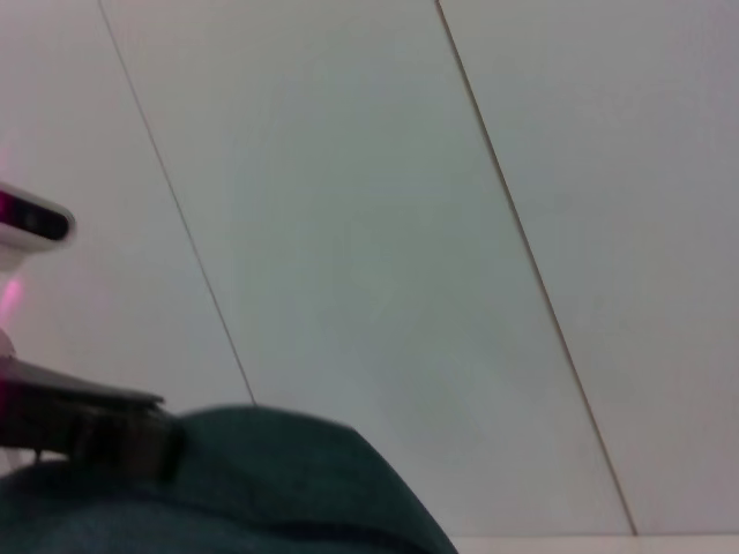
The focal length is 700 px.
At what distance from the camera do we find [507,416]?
497mm

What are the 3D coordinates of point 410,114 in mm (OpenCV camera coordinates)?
(23, -115, 490)

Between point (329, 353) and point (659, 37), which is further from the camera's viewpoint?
point (329, 353)

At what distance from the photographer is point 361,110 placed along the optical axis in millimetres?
515

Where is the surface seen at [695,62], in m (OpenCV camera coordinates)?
(0.169, -0.115, 0.374)

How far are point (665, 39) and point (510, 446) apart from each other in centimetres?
28.3

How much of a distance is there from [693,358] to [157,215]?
51.4cm

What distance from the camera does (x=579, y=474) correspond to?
473 mm

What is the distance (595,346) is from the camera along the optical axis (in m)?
0.445

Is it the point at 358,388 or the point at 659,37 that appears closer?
the point at 659,37

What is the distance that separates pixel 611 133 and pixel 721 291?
0.355 ft

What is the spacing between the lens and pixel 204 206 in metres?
0.656

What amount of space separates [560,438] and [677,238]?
15.8cm

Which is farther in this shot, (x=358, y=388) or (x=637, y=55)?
(x=358, y=388)

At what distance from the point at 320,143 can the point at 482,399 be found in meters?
0.232

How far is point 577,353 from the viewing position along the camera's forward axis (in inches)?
17.85

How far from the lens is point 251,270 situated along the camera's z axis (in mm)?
633

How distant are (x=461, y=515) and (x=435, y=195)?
0.250 m

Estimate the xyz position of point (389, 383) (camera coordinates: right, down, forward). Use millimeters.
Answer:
(10, 84, 558)

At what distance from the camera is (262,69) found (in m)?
0.567

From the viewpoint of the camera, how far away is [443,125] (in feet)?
1.560
